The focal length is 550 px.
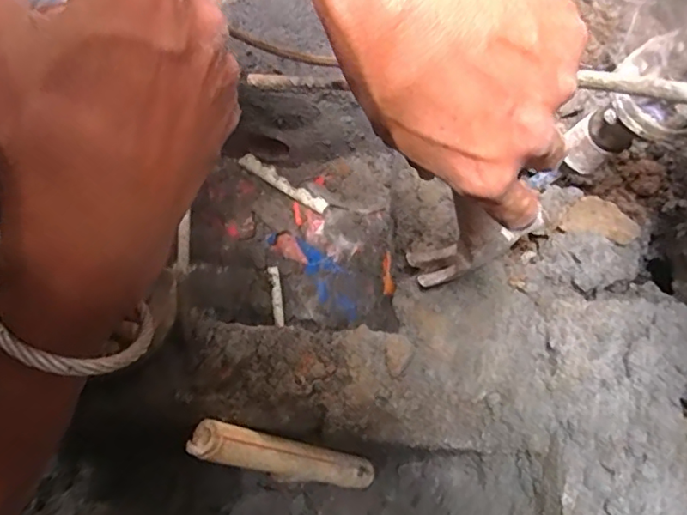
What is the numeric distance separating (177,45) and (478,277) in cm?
39.1

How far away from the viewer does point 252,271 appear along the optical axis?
93.3 centimetres

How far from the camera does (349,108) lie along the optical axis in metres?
0.846

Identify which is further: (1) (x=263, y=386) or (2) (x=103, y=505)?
(2) (x=103, y=505)

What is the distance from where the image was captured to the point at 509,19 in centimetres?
19.5

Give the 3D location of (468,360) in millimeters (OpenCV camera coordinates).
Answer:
(108, 89, 475)

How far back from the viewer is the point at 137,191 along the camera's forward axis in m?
0.170

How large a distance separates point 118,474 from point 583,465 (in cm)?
52.0

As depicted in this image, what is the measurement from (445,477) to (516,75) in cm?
44.5

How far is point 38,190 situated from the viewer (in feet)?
0.513

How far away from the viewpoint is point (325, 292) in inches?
35.19

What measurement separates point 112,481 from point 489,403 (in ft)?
1.552

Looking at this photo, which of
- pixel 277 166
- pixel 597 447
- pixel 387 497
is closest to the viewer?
pixel 597 447

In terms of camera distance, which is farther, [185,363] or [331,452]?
[331,452]

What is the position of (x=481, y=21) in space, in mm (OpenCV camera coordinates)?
(48, -83, 193)

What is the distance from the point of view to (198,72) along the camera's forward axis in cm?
17.9

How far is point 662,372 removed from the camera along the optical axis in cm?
41.3

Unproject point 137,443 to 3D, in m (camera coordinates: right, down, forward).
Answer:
(-0.237, 0.214, 0.635)

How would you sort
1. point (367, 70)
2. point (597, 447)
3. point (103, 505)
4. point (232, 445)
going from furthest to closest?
1. point (103, 505)
2. point (232, 445)
3. point (597, 447)
4. point (367, 70)

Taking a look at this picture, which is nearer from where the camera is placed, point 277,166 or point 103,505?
point 103,505

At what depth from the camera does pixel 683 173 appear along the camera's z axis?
21.28 inches

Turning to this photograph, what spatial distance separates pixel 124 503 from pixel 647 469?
58.2 centimetres

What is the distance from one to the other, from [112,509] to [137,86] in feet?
2.150
